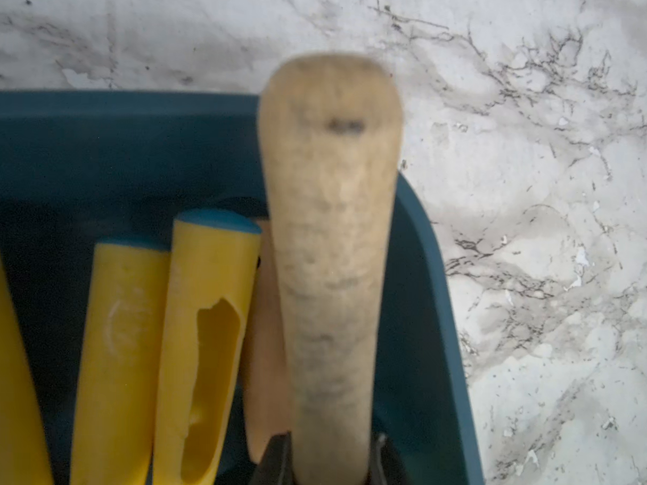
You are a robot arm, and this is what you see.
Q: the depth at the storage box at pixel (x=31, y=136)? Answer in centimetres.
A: 8.0 centimetres
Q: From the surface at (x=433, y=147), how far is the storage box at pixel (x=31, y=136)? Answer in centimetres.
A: 16.6 centimetres
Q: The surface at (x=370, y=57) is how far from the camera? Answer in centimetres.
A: 18.3 centimetres
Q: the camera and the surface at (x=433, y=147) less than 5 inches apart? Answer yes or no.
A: no
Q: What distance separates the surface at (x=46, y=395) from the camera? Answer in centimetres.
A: 11.9 centimetres
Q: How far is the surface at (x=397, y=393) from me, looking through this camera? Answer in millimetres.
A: 128 millimetres
